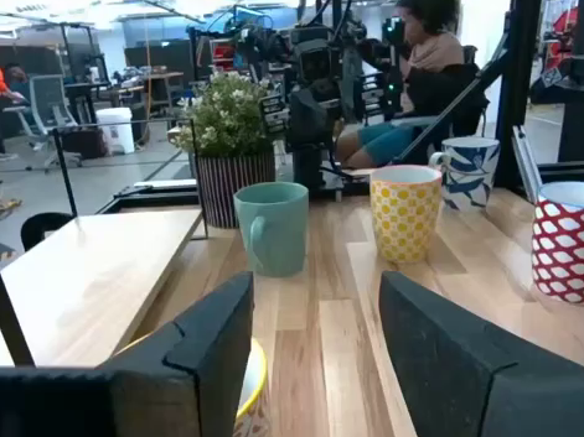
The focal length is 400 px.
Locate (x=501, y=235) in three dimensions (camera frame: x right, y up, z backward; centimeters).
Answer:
(28.2, -2.3, -54.2)

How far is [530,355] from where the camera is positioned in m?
0.06

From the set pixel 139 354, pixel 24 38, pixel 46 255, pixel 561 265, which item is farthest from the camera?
pixel 24 38

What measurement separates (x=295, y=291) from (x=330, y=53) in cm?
33.4

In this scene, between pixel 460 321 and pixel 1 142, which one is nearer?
pixel 460 321

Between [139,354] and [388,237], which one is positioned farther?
[388,237]

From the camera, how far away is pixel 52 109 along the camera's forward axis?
4.09m

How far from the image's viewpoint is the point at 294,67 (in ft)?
1.90

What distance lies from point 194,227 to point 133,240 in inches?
3.18

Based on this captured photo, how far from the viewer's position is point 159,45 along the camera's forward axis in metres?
4.42

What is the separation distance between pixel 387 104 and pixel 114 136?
452.7cm

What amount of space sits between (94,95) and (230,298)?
5.08m

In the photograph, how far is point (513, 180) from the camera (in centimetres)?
75.5

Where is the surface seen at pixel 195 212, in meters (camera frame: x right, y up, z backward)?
(-0.140, 0.009, -0.578)

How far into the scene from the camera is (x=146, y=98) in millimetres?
4550

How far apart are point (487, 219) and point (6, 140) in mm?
5486

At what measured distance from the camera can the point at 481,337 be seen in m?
0.07

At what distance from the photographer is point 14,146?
4.67m

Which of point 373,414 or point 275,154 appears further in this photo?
point 275,154

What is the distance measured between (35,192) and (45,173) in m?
0.72

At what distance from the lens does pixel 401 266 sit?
19.08 inches

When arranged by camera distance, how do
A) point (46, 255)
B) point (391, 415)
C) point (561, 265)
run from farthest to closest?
point (46, 255)
point (561, 265)
point (391, 415)

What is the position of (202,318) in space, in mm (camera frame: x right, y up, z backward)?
(-17, -19, -76)
